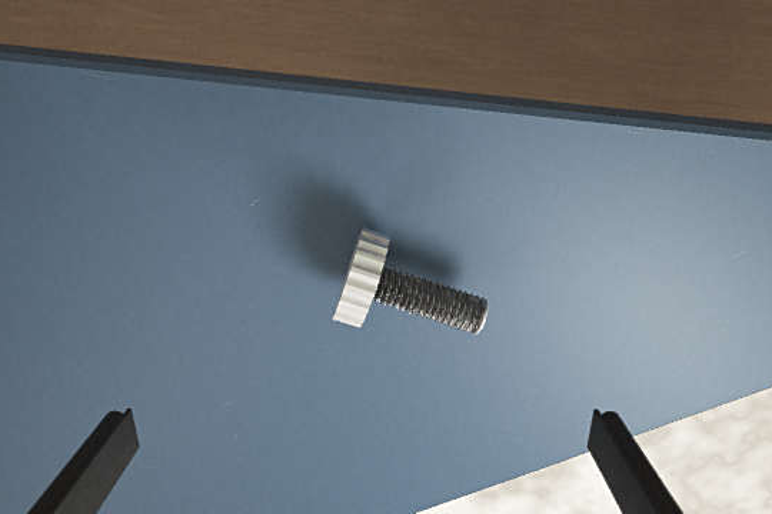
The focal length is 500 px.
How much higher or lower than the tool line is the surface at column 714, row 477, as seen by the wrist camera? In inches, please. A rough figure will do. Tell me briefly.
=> 3 inches down in the tool frame.
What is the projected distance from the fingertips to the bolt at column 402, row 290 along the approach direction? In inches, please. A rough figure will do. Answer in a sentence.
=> That'd be 2 inches.
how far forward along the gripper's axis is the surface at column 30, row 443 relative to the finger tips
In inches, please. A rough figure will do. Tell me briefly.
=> About 3 inches, forward only.
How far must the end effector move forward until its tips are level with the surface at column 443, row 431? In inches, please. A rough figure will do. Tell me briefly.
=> Approx. 3 inches.
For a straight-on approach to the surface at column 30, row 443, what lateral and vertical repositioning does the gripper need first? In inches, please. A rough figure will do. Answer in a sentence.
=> Adjust 6 inches left and 3 inches down.
